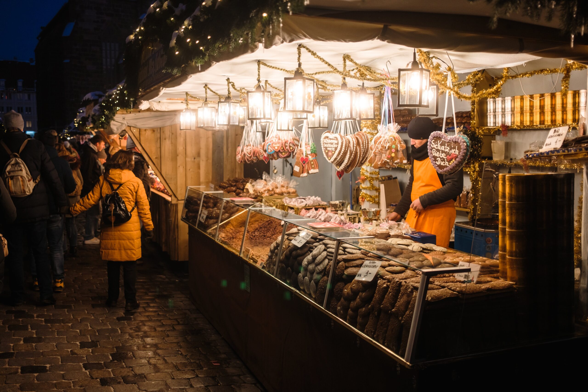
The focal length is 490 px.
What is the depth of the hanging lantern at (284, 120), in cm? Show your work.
Opposite edges: (284, 111), (284, 130)
True size ≈ 26.9 cm
Size in the image = 130 − 111 = 19 px
Distance = focal length × true size ÷ size in the image = 490 × 26.9 ÷ 19 = 693.7 cm
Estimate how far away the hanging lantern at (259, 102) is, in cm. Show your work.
Opposite edges: (259, 84), (259, 119)
True size ≈ 39.3 cm
Size in the image = 119 − 84 = 35 px
Distance = focal length × true size ÷ size in the image = 490 × 39.3 ÷ 35 = 550.2 cm
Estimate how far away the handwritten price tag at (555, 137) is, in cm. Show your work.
Opposite edges: (539, 150), (568, 126)
True size ≈ 28.4 cm
Size in the image = √((568 − 539)² + (150 − 126)²) = 38 px
Distance = focal length × true size ÷ size in the image = 490 × 28.4 ÷ 38 = 366.2 cm
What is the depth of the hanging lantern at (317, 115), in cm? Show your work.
Opposite edges: (317, 104), (317, 128)
True size ≈ 32.4 cm
Size in the image = 128 − 104 = 24 px
Distance = focal length × true size ÷ size in the image = 490 × 32.4 ÷ 24 = 661.5 cm
